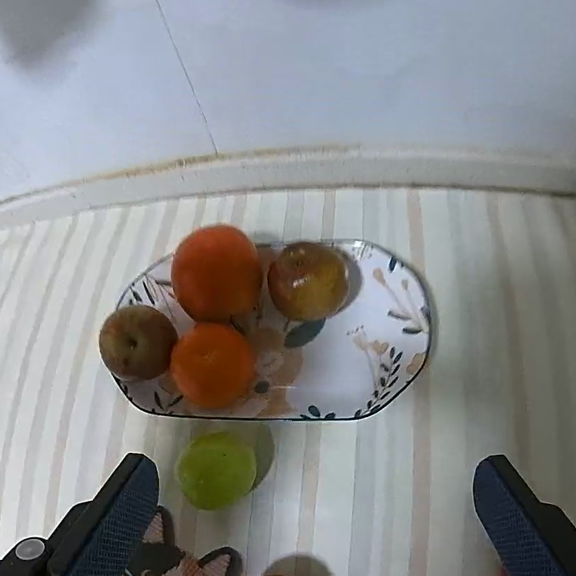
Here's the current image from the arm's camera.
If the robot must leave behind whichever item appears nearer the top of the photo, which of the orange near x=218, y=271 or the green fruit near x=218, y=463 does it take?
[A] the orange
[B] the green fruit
B
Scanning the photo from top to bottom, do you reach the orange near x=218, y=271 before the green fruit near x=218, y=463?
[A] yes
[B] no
A
